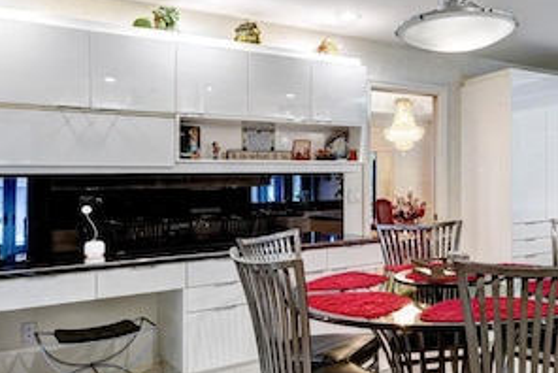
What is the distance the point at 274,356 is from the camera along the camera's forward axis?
202 centimetres

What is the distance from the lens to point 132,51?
375 centimetres

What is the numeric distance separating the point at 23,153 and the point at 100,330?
1.08m

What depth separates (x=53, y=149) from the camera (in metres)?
3.59

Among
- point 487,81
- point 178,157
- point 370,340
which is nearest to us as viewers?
point 370,340

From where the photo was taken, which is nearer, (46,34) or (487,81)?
(46,34)

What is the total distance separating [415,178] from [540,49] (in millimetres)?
3081

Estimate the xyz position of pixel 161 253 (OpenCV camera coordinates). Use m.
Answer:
(-0.69, 0.41, 3.76)

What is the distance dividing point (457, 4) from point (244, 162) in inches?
86.6

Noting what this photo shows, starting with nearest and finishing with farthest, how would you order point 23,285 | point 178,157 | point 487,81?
1. point 23,285
2. point 178,157
3. point 487,81

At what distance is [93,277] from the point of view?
342 cm

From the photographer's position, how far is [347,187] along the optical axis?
4.58 m

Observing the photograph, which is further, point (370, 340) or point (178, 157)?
point (178, 157)

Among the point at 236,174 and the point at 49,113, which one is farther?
the point at 236,174

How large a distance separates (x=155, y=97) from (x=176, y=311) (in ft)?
4.42

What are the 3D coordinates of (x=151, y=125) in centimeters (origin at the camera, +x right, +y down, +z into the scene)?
(-75, -39, 381)

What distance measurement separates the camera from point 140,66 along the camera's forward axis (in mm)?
3771

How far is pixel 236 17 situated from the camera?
4.36 m

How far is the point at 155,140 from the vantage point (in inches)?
151

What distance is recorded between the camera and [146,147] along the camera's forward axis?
3803 millimetres

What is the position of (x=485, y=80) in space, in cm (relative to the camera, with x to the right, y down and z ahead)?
(184, -96, 477)

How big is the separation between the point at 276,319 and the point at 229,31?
290cm

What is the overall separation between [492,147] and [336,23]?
171 cm
